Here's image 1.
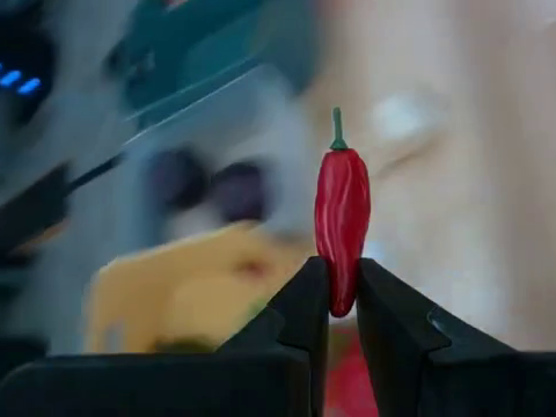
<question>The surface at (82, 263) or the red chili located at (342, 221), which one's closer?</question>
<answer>red chili located at (342, 221)</answer>
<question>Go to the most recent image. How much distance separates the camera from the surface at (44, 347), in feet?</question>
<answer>7.5</answer>
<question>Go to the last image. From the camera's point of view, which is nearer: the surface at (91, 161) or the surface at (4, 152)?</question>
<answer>surface at (91, 161)</answer>
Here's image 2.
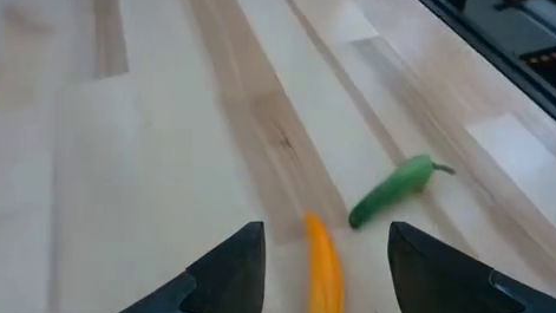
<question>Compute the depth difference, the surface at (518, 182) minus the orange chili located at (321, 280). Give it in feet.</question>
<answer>0.1</answer>
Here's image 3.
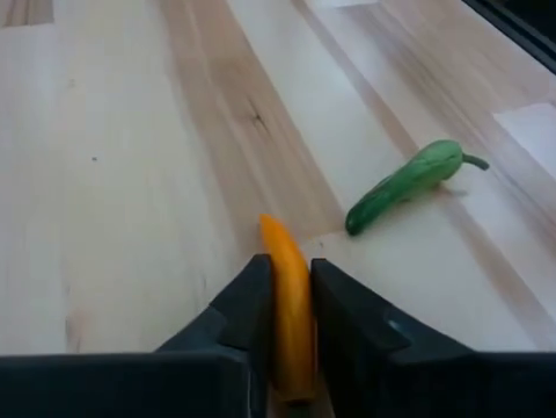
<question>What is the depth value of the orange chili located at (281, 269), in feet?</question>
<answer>0.3</answer>
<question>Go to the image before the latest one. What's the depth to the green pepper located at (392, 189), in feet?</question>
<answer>0.6</answer>
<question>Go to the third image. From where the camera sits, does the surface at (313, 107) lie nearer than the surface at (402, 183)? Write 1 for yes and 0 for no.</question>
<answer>0</answer>
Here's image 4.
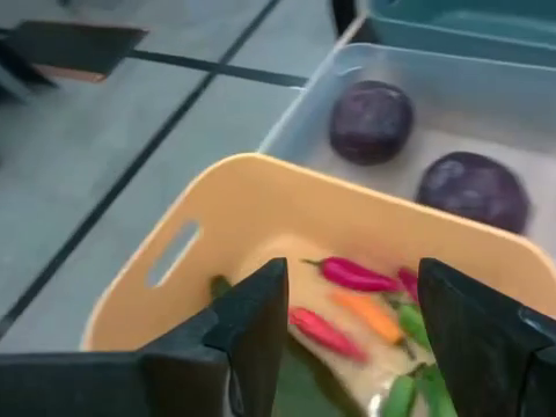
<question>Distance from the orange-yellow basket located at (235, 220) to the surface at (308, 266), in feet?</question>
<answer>0.2</answer>
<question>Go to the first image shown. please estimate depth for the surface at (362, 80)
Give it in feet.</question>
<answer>1.0</answer>
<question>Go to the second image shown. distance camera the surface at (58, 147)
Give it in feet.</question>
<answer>0.7</answer>
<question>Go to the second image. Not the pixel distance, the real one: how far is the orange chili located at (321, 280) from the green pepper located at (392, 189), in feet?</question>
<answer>0.2</answer>
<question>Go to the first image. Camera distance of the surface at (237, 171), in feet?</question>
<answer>1.0</answer>
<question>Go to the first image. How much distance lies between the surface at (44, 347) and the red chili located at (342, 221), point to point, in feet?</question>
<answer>8.8</answer>
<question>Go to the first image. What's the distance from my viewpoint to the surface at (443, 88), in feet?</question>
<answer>0.9</answer>
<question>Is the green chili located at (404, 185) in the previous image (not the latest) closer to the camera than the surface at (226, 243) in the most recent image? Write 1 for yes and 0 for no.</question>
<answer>1</answer>
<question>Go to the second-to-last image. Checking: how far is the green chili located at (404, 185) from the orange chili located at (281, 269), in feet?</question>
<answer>0.2</answer>
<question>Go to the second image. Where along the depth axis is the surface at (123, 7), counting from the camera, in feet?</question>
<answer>1.0</answer>
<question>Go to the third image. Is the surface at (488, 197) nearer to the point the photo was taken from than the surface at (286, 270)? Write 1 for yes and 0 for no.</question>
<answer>0</answer>
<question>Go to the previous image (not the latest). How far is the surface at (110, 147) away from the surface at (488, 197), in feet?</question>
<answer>0.4</answer>
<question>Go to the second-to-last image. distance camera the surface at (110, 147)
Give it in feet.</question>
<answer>0.4</answer>
